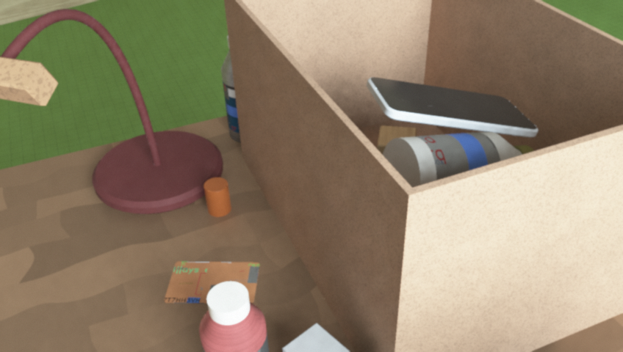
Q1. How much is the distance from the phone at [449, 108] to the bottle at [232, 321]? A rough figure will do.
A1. 257 mm.

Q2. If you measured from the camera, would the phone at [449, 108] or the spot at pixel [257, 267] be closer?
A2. The phone at [449, 108].

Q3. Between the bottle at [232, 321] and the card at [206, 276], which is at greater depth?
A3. The card.

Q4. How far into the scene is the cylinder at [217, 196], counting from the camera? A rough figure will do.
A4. 653 mm.

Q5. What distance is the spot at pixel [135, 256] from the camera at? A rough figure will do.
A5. 625 mm.

